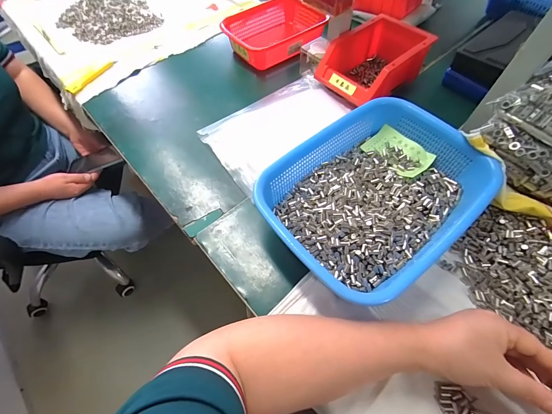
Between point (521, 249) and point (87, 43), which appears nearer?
point (521, 249)

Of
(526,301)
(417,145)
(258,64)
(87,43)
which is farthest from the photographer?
(87,43)

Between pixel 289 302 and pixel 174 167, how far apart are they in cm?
30.8

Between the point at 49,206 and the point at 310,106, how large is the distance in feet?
2.095

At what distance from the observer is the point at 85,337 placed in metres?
1.109

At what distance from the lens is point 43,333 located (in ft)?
3.409

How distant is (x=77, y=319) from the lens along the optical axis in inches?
43.93

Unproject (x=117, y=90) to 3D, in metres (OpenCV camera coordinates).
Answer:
(-0.322, -0.237, 0.559)

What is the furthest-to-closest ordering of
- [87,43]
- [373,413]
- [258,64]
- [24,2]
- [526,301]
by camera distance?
[24,2] → [87,43] → [258,64] → [526,301] → [373,413]

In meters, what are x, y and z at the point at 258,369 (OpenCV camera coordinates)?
(-0.015, 0.142, 0.239)

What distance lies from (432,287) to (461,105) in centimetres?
37.7

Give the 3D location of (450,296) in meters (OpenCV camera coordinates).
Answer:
(0.214, 0.110, 0.335)

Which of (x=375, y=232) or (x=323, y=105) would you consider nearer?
(x=375, y=232)

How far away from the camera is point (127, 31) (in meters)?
0.660

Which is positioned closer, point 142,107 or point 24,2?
point 142,107

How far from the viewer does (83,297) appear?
1.141 meters

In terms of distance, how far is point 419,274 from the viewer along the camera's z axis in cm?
27.9

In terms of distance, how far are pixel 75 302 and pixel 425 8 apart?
60.27 inches

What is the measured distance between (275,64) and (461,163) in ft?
1.345

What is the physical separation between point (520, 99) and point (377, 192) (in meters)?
0.199

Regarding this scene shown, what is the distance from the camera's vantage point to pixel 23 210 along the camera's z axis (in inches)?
24.92

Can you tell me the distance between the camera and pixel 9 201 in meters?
0.581

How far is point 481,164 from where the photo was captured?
362 millimetres
